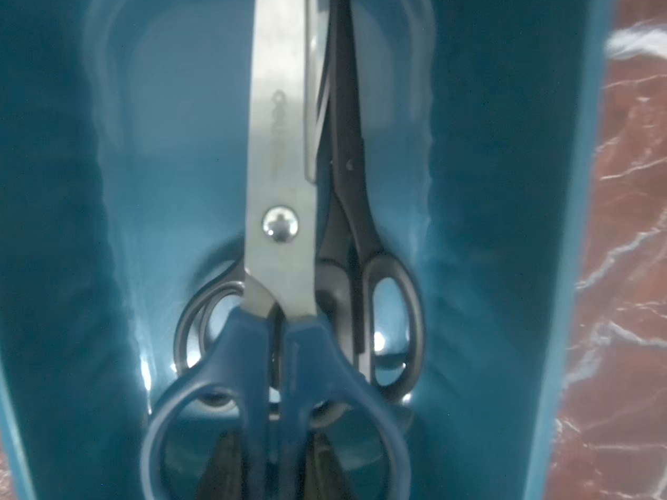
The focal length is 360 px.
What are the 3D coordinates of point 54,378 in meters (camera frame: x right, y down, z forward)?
(-0.096, 0.042, 0.108)

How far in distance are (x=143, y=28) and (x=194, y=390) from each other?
0.429 feet

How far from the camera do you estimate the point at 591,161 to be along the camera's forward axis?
0.104m

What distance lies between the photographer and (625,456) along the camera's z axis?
0.743 feet

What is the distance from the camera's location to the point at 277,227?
73mm

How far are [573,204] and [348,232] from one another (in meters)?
0.072

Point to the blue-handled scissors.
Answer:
(282,154)

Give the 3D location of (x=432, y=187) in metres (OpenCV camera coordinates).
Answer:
(0.041, -0.025, 0.164)

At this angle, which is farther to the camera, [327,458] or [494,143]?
[494,143]

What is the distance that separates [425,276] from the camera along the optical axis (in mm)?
171

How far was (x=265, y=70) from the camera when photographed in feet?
0.216

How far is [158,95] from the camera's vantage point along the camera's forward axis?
0.136 m

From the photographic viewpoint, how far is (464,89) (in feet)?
0.463

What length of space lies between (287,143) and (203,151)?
0.090 m

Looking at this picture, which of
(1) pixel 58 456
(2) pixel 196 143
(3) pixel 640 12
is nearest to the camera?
(1) pixel 58 456

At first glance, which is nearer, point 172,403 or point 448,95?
point 172,403

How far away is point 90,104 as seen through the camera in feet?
0.424

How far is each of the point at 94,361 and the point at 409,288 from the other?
0.139 m
